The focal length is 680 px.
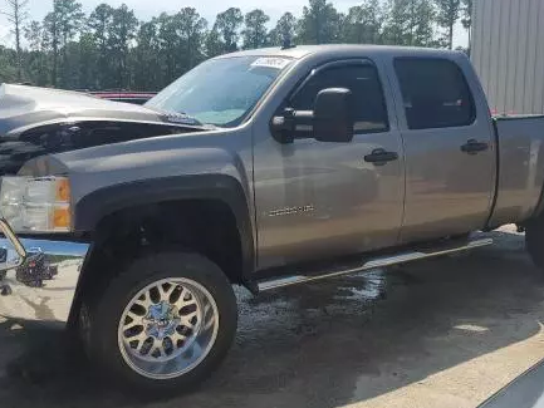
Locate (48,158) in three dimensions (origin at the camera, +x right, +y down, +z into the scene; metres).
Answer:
(-1.15, -0.23, 3.54)

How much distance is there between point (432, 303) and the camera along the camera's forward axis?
18.0 feet

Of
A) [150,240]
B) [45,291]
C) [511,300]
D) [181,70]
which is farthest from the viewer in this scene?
[181,70]

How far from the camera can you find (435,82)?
5203 mm

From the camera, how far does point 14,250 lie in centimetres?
345

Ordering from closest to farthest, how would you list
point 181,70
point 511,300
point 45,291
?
point 45,291
point 511,300
point 181,70

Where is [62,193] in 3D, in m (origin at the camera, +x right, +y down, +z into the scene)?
(-1.07, -0.05, 3.52)

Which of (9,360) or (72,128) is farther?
(9,360)

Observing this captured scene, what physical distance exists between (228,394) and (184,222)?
3.50 ft

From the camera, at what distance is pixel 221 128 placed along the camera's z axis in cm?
415

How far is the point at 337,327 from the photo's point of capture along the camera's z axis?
498 centimetres

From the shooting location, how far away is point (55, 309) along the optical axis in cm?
353

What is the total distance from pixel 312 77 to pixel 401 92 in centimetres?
75

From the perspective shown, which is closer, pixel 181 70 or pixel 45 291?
pixel 45 291

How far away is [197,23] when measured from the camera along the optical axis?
193ft

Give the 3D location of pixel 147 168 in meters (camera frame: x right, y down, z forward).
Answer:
(-0.67, -0.19, 3.72)

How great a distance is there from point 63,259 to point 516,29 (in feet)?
52.8

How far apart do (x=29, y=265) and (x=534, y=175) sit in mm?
4013

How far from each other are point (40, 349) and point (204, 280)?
57.8 inches

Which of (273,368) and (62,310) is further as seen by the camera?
(273,368)

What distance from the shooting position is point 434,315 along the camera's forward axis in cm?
517

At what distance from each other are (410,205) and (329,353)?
1193 millimetres

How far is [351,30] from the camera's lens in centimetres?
5634
